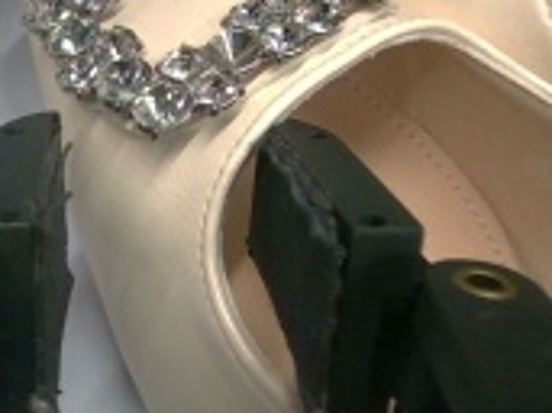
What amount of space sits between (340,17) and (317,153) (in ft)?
0.099

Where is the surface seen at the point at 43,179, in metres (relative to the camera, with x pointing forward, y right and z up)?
(0.086, -0.029, 0.003)

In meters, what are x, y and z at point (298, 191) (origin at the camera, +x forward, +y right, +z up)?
(0.093, 0.002, 0.002)

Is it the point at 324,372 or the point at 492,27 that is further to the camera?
the point at 492,27

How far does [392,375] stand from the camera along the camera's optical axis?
0.087 meters

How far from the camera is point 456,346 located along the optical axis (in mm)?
73

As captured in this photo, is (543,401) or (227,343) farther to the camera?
(227,343)

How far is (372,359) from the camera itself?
0.086m

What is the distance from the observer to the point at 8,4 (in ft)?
0.488

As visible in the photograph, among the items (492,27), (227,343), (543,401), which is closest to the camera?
(543,401)

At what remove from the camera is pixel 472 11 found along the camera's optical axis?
123mm

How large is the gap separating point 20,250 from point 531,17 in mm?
84

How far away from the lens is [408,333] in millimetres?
85

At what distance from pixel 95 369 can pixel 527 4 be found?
0.092 m

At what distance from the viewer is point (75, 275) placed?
0.118 meters

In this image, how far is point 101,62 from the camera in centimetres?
11.1
